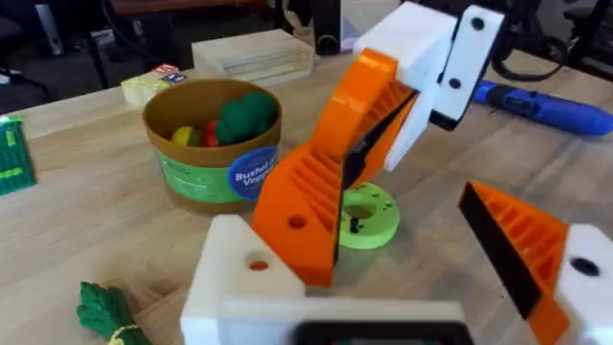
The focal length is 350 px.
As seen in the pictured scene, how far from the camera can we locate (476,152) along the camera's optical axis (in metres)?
0.508

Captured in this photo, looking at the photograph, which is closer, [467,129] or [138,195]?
[138,195]

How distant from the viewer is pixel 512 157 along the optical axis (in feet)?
1.656

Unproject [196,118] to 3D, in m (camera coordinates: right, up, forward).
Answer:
(-0.131, 0.071, 0.427)

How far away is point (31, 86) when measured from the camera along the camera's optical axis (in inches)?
87.12

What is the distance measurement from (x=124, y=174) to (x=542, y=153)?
0.583 m

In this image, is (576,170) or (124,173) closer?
(124,173)

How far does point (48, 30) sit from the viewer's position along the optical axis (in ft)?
8.164

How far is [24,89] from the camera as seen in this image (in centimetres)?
218.7

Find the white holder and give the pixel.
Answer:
(240, 279)

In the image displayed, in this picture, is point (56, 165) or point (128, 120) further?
point (128, 120)

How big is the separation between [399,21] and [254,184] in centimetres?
22.9

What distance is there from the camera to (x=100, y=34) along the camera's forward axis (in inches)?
97.25

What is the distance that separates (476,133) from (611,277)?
48.9 centimetres

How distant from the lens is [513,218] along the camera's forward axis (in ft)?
0.468

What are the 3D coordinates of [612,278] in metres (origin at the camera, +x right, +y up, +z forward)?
(0.093, -0.031, 0.105)

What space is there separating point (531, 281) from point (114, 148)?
491mm

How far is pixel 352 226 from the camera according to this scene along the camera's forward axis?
0.358 meters
